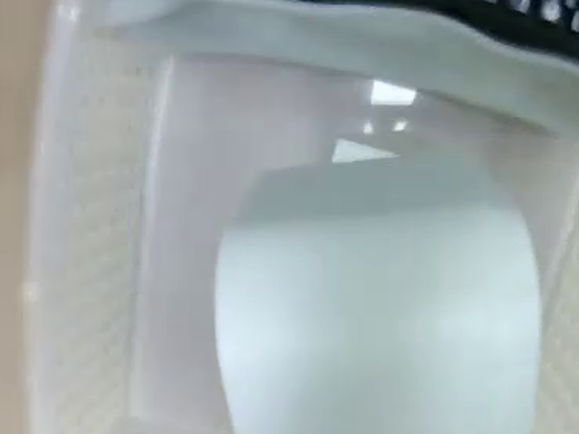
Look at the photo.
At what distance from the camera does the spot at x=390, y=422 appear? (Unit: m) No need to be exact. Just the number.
0.07
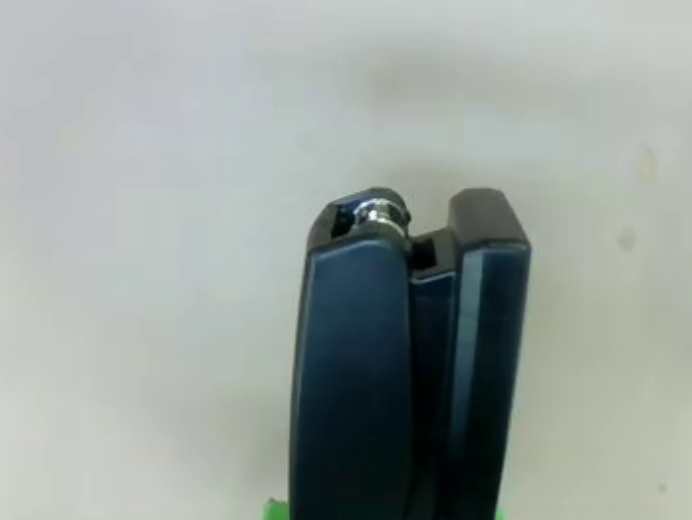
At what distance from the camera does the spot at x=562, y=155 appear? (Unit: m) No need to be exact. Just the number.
0.20
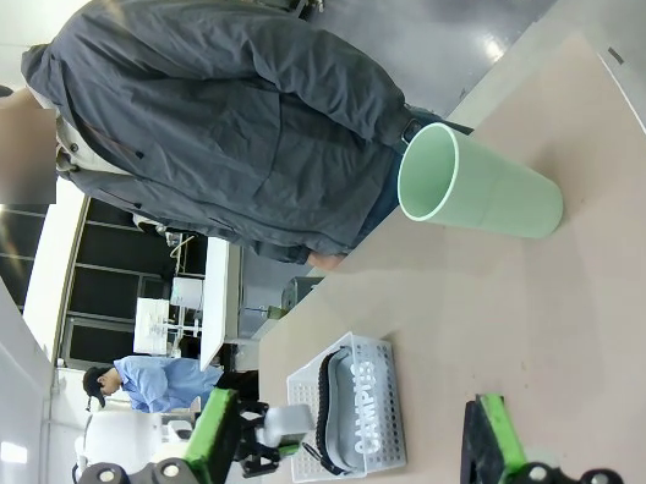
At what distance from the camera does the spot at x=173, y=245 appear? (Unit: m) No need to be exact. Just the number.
6.23
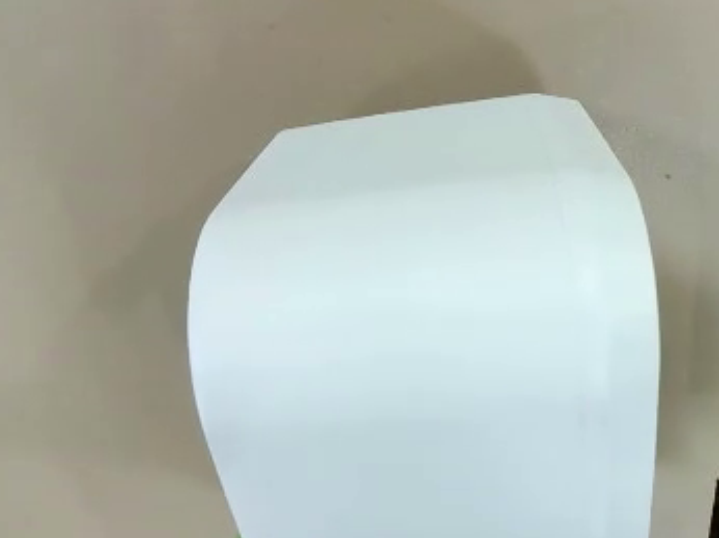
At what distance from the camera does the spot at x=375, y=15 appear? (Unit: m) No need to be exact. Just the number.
0.13
